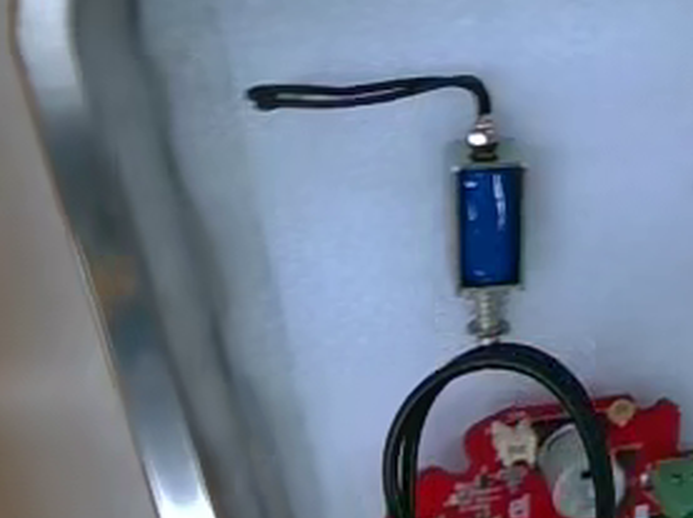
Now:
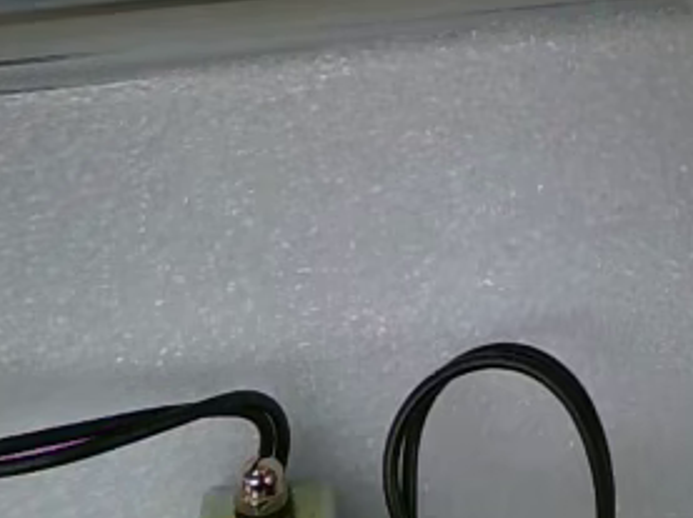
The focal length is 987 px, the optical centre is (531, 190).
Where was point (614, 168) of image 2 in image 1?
out of view
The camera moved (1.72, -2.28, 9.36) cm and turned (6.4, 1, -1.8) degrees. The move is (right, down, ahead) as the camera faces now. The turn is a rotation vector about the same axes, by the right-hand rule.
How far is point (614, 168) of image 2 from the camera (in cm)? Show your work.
Same point in image 1: out of view, so can't triangulate
Estimated depth ≈ 11.4 cm
